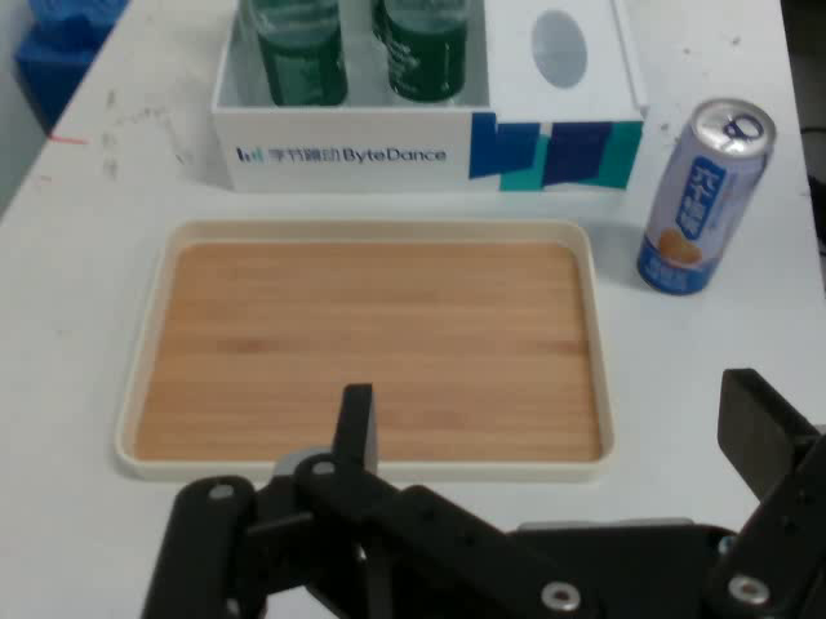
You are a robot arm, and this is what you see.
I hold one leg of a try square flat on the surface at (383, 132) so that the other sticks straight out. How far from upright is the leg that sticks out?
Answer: around 90 deg
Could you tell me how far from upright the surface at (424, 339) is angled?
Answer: around 90 deg
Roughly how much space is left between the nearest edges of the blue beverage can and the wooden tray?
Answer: around 30 mm
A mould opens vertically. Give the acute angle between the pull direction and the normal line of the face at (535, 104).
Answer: around 4 deg
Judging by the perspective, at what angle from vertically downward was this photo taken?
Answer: around 34 deg
